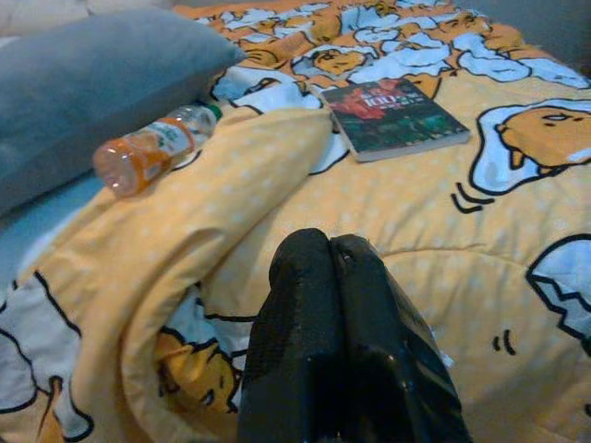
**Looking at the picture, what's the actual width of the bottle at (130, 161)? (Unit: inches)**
My estimate is 2.2 in.

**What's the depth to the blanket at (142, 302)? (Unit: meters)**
About 0.327 m.

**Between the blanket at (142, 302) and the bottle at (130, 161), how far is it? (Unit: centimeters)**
Roughly 13.9 cm in a straight line.

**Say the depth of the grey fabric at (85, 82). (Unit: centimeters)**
43.0 cm, roughly.

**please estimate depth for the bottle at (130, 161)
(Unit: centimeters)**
About 36.9 cm.

